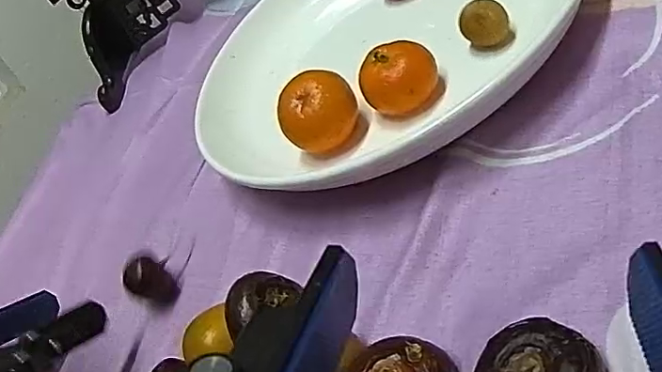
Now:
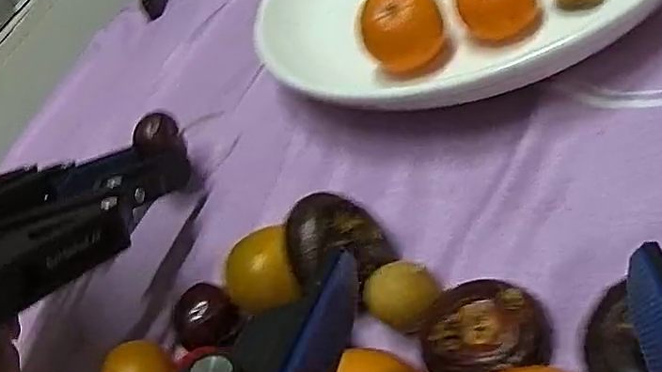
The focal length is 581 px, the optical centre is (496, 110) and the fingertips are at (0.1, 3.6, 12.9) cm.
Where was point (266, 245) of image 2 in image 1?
[214, 321]
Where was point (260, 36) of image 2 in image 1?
[198, 131]
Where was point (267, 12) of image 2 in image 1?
[203, 107]
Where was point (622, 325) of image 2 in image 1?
[505, 369]
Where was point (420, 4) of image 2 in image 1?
[330, 89]
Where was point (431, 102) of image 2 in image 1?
[346, 180]
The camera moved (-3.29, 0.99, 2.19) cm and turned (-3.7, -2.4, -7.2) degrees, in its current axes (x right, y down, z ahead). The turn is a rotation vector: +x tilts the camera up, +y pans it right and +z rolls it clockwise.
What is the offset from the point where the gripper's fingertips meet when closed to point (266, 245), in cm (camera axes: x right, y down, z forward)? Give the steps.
Match in image 1: (214, 321)
Lens distortion: too large to triangulate
Estimated depth ≈ 18.9 cm
Right of the camera ≈ -8.1 cm
Down from the camera ≈ 4.8 cm
Offset = (right, down, depth) − fingertips = (-8.1, 4.8, 18.9) − (0.1, 3.6, 12.9) = (-8.2, 1.2, 6.0) cm
Between the fingers? no
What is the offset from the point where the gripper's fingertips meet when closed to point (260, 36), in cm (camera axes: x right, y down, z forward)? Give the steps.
Match in image 1: (198, 131)
Lens distortion: too large to triangulate
Estimated depth ≈ 28.9 cm
Right of the camera ≈ -12.6 cm
Down from the camera ≈ -4.0 cm
Offset = (right, down, depth) − fingertips = (-12.6, -4.0, 28.9) − (0.1, 3.6, 12.9) = (-12.7, -7.6, 16.0) cm
Between the fingers? no
